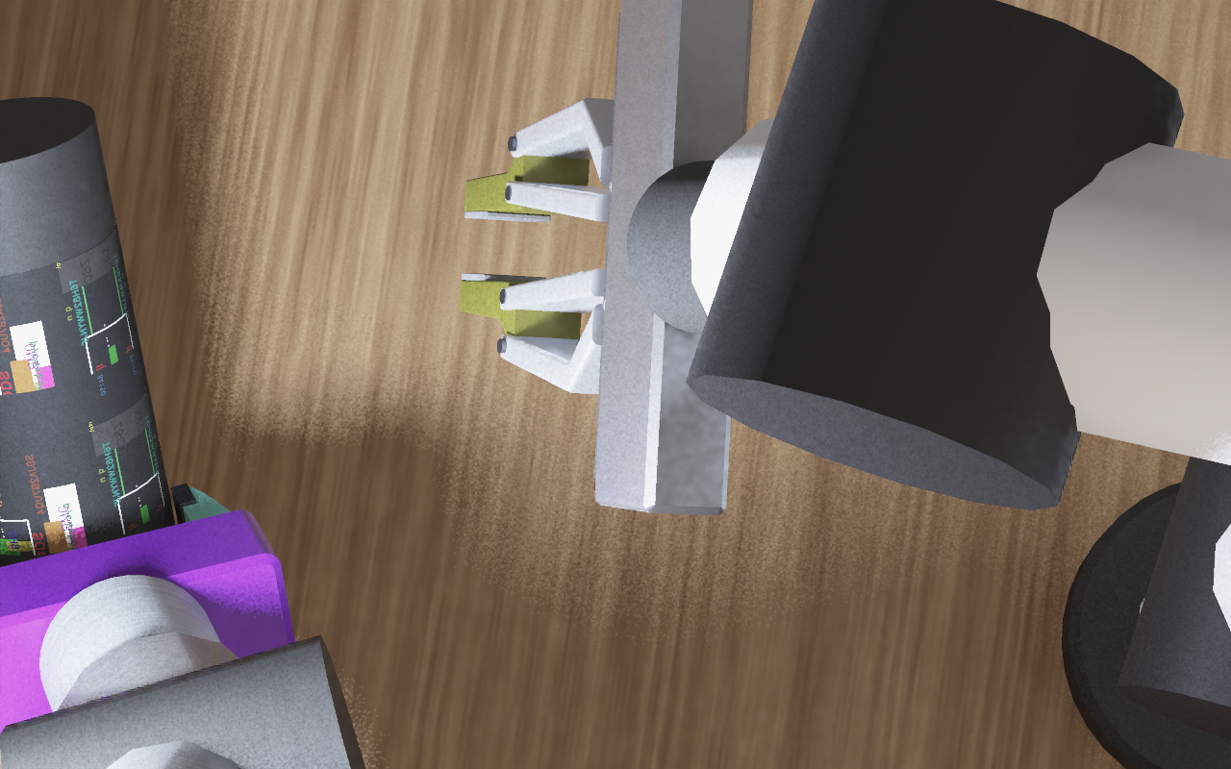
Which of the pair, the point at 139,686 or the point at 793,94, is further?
the point at 139,686

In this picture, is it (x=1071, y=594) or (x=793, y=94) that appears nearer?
(x=793, y=94)

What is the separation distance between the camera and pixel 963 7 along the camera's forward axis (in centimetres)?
98.4

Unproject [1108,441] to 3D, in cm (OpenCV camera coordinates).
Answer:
(19.5, 2.3, 164.7)

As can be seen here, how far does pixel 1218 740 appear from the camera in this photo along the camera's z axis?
5.225ft

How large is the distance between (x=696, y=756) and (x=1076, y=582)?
0.537 feet

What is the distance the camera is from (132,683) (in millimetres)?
1292

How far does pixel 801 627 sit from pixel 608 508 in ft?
0.294

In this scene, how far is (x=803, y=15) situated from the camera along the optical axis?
1676 mm

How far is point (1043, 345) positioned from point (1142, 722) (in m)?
0.636

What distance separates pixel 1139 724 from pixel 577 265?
0.944 feet

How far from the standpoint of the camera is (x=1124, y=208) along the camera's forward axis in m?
0.981

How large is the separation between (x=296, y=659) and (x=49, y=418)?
0.775ft

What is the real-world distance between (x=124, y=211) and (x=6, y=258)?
0.774ft

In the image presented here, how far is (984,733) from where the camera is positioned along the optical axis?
1.629 m

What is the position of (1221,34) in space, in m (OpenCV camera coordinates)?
(0.244, -0.141, 1.673)

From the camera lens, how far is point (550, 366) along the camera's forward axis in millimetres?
1227

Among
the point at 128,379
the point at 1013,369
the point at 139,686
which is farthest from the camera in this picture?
the point at 128,379

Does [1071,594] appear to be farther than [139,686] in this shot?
Yes

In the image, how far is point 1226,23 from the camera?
1.674 metres

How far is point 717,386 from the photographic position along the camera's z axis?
1007 mm

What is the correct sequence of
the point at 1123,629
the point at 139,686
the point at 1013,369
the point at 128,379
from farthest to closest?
the point at 1123,629, the point at 128,379, the point at 139,686, the point at 1013,369

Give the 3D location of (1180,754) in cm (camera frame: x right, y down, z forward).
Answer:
(21.7, 14.2, 159.2)
